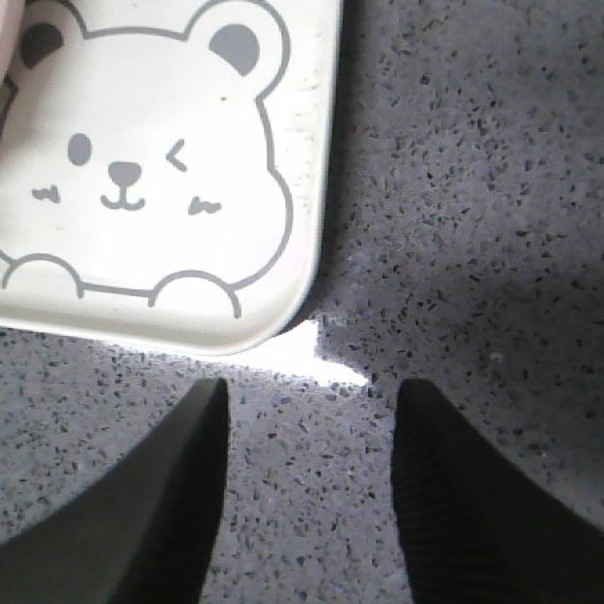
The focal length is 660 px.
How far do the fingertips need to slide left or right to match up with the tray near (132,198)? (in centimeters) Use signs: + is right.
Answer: -5.9
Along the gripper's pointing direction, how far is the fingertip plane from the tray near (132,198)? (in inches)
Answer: 4.3
